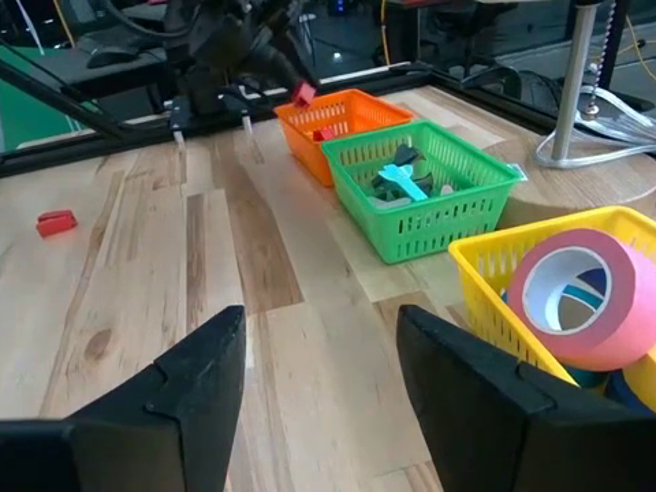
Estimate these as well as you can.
What's the remaining forward stroke to the tape at (588, 294) (centimeters)? 11.5
The tape at (588, 294) sideways from the fingers: how far (centimeters)? right: 15.0
